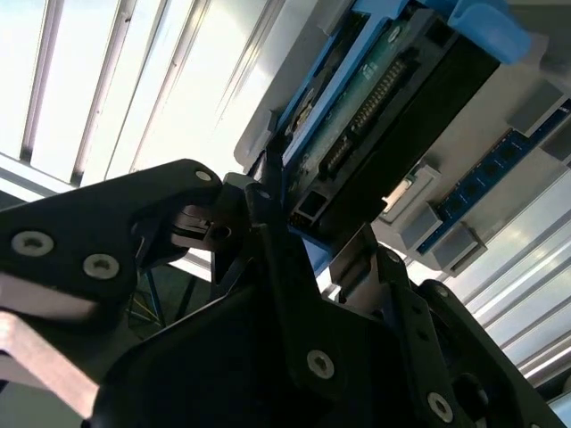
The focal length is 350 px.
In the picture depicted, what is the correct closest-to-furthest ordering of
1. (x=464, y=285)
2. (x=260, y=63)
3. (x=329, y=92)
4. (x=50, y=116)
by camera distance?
1. (x=329, y=92)
2. (x=260, y=63)
3. (x=50, y=116)
4. (x=464, y=285)

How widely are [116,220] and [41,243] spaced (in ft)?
0.052

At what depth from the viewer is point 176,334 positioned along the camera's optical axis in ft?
0.221

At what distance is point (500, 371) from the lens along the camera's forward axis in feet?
0.305

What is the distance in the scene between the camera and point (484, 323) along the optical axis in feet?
1.156

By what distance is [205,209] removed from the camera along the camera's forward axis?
0.107 meters

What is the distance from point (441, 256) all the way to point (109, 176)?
273mm

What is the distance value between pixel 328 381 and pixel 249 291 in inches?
1.18

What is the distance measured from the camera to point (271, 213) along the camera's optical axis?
107 mm

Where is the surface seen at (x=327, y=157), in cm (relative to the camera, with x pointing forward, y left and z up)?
(10.4, -1.3, 1.6)

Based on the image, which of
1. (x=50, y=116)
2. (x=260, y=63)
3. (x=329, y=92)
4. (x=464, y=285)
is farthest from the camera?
(x=464, y=285)

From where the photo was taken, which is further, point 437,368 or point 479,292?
point 479,292

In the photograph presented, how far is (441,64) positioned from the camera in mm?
86

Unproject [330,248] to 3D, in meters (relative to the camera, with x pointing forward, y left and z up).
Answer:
(0.114, -0.015, -0.012)

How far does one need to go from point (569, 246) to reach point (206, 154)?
12.41 inches

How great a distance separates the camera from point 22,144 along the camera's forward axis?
271mm

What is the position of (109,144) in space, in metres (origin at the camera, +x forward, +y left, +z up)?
(0.269, 0.134, 0.052)

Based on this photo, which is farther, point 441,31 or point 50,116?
point 50,116

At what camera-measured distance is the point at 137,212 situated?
8.4 centimetres

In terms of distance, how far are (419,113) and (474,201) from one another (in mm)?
181

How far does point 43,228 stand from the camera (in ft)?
0.225

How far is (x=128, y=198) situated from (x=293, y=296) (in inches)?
1.84

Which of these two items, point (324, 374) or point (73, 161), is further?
point (73, 161)
